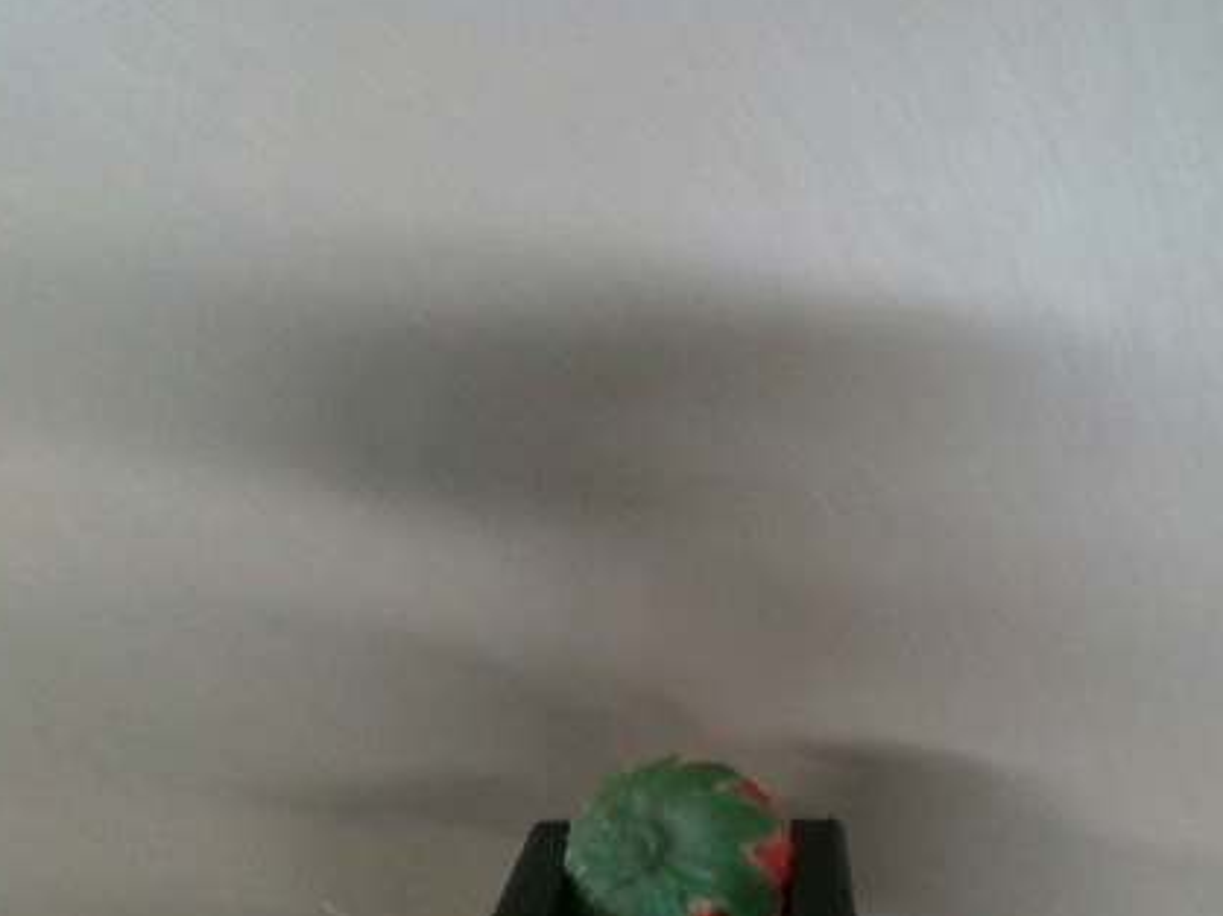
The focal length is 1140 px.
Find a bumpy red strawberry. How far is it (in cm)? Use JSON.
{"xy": [677, 858], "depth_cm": 13.4}
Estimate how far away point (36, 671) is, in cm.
19.3
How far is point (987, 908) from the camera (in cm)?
18.8
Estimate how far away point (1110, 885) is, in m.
0.186
